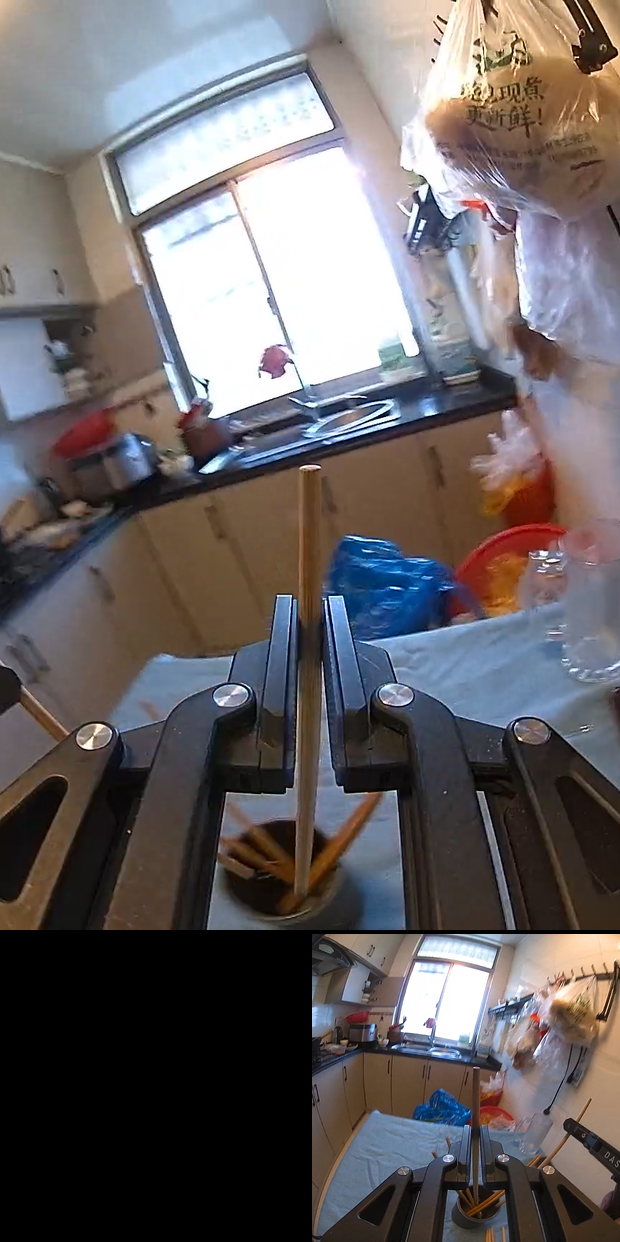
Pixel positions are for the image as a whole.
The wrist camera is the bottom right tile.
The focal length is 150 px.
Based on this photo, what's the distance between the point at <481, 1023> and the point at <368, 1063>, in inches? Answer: 56 in.
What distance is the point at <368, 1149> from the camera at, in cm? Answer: 34 cm.
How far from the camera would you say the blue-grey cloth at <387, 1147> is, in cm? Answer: 37 cm.
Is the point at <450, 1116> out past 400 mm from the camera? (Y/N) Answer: Y.
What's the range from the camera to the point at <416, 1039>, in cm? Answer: 177 cm.
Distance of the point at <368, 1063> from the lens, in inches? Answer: 48 in.
